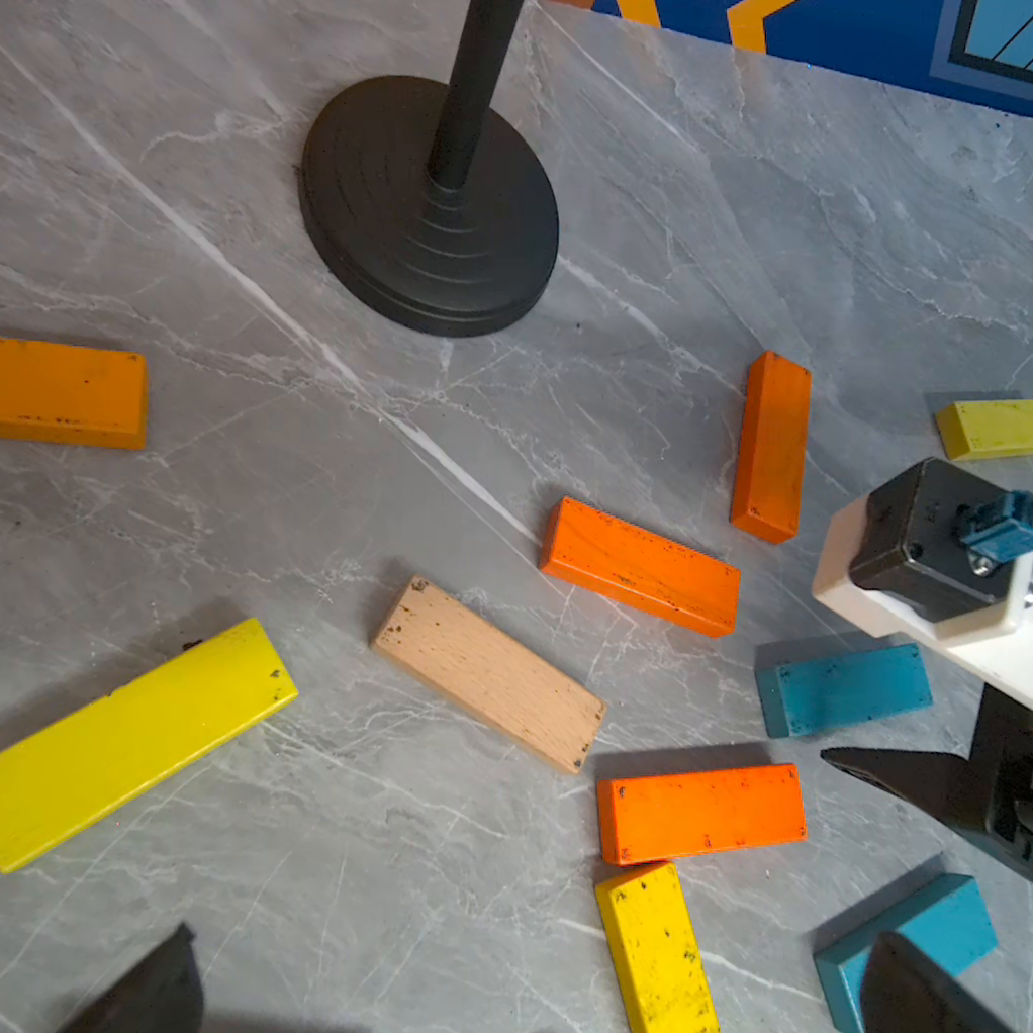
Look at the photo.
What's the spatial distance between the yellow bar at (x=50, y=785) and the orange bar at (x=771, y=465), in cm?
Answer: 31 cm.
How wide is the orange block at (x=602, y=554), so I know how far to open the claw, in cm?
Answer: 3 cm.
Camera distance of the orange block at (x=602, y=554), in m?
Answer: 0.28 m.
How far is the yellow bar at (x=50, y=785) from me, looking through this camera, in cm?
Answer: 20 cm.
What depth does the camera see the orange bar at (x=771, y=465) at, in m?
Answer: 0.33 m.
